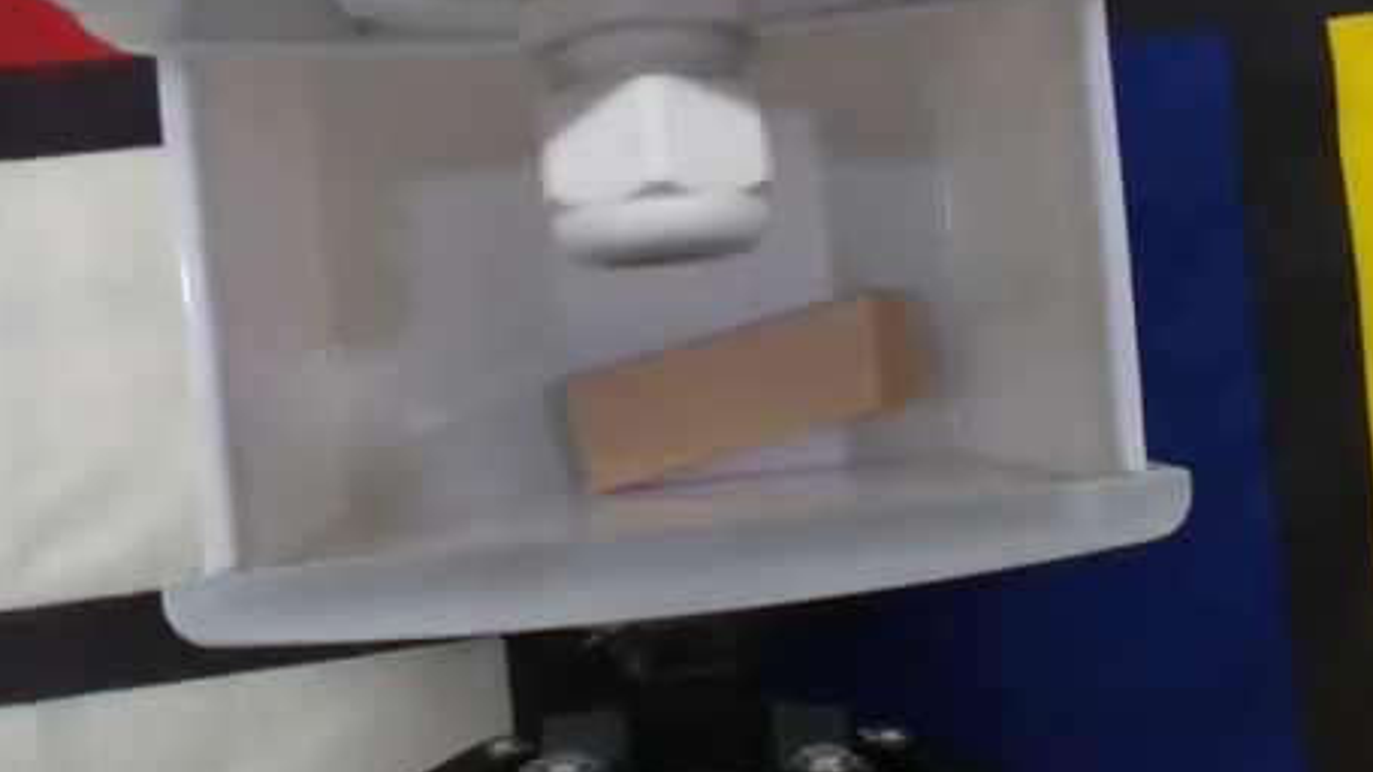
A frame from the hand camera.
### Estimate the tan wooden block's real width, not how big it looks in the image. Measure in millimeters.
27mm

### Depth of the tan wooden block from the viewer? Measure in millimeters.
283mm

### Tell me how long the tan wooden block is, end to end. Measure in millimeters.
82mm

